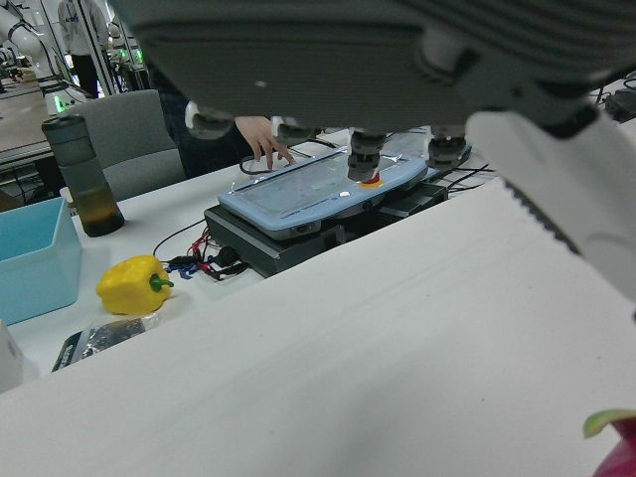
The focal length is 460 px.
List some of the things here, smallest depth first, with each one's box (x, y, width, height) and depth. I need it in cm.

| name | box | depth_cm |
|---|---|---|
| clear plastic packet | [52, 312, 109, 60] | 58.8 |
| yellow bell pepper | [96, 255, 78, 60] | 61.0 |
| light blue bin | [0, 198, 81, 127] | 84.9 |

